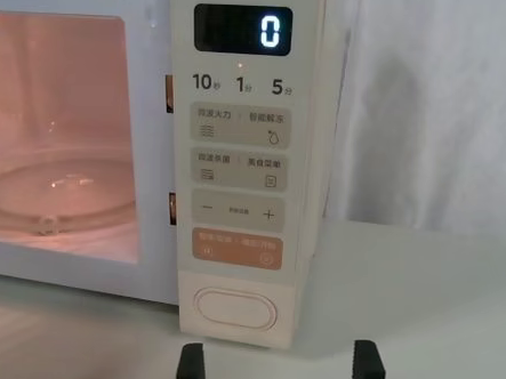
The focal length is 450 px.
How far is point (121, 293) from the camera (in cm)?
35.4
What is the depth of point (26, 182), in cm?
47.0
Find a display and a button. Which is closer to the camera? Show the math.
Display: at (243, 29), depth ≈ 23.4 cm
Button: at (233, 308), depth ≈ 30.5 cm
Comparison: 23.4 < 30.5
Answer: display
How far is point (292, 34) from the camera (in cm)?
23.1
